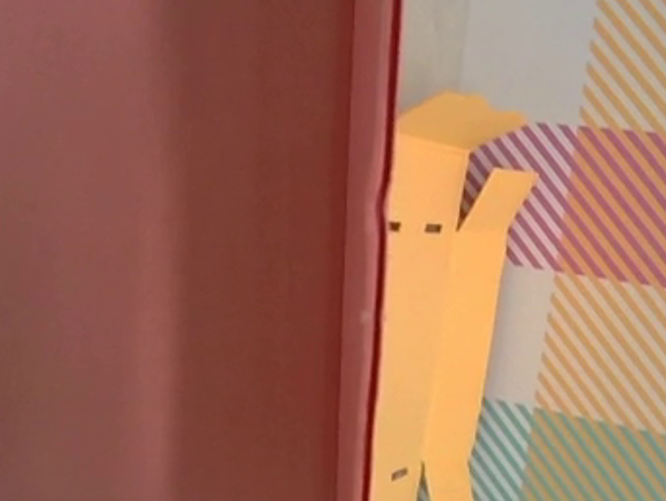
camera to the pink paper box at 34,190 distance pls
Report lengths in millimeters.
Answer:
112 millimeters
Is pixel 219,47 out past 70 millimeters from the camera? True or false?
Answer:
true
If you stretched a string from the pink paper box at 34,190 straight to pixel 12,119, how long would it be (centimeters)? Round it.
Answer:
1 centimeter
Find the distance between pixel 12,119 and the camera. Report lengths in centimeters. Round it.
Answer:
11 centimeters
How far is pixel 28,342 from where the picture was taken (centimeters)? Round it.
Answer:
12 centimeters
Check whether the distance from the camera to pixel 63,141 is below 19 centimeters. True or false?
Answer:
true
